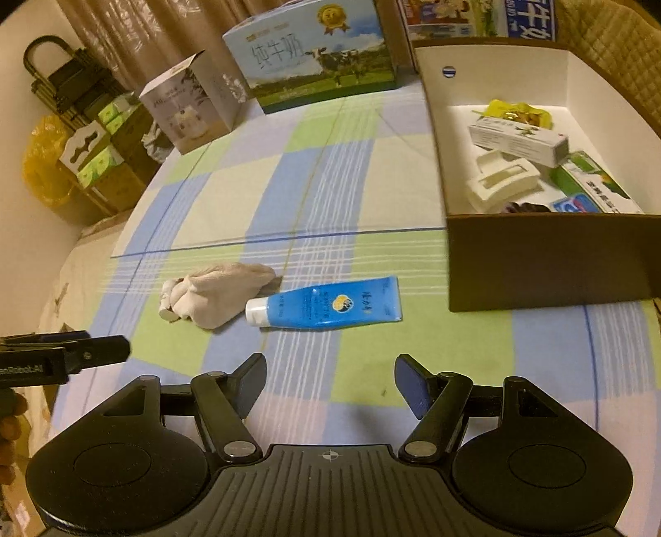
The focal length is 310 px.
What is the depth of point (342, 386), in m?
0.244
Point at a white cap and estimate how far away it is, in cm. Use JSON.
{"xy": [258, 312], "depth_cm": 27.8}
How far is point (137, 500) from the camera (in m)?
0.037
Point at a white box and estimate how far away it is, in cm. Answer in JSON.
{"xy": [190, 103], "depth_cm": 49.0}
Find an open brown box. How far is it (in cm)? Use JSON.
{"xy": [550, 264], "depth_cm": 16.5}
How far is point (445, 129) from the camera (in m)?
0.363
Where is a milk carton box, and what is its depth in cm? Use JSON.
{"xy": [318, 54], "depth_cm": 42.4}
